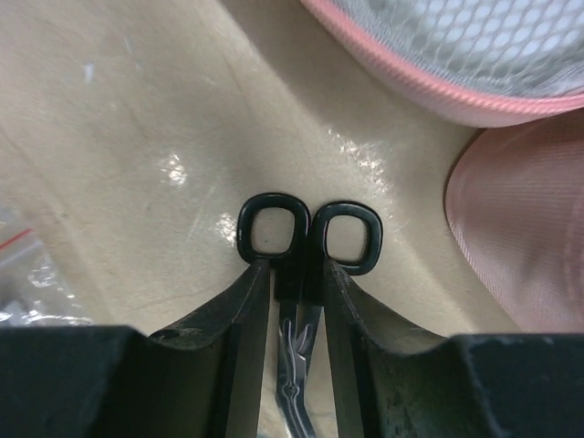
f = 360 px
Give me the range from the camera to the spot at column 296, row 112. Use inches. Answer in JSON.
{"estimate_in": 5.8}

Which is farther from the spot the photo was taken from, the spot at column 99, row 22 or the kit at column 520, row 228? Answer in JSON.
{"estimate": "spot at column 99, row 22"}

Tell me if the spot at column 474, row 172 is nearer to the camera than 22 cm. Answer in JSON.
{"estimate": true}

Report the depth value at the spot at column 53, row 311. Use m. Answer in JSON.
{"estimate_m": 0.158}

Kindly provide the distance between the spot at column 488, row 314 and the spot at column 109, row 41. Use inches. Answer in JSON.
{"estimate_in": 8.0}

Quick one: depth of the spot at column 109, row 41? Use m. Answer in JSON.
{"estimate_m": 0.140}

